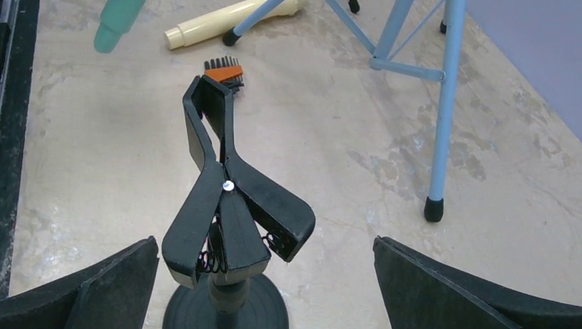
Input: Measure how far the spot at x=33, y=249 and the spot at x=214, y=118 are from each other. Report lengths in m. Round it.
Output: about 0.31m
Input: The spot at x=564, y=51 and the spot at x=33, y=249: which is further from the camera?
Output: the spot at x=564, y=51
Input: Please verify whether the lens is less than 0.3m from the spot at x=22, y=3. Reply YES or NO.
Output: NO
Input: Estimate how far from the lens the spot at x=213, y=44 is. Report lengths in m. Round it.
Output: about 0.53m
